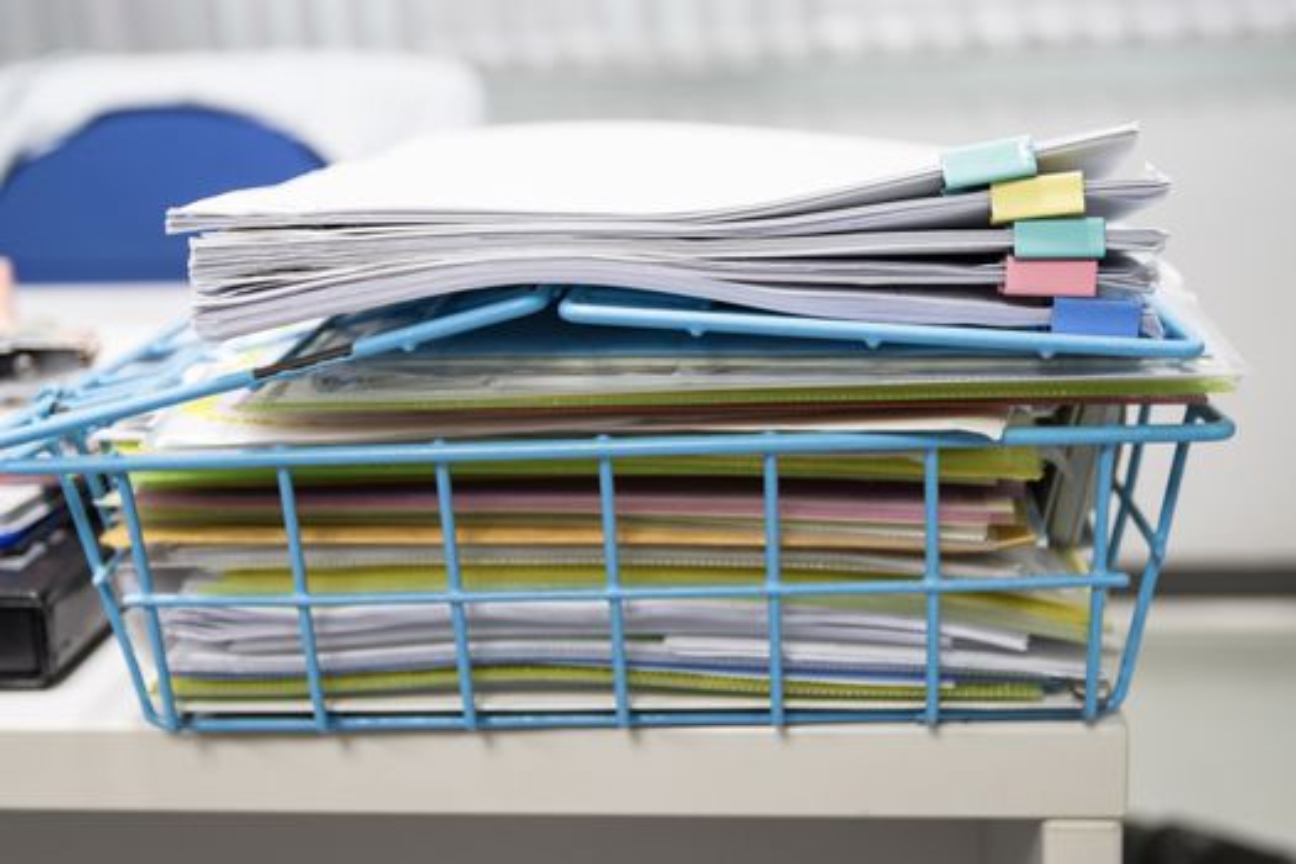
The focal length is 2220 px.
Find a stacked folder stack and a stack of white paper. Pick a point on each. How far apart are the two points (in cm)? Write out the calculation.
Stacked folder stack: at (657, 361), depth ≈ 67.0 cm
Stack of white paper: at (650, 228), depth ≈ 64.7 cm
Offset across the image ≈ 3.8 cm
Depth offset = 67.0 - 64.7 = 2.3 cm
Straight-line distance = √(offset across the image² + depth offset²) = √(3.8² + 2.3²) = 4.4 cm
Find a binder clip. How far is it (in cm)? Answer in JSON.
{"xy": [988, 164], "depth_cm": 64.2}
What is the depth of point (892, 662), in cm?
68.7
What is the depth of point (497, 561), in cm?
69.4
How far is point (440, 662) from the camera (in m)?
0.699
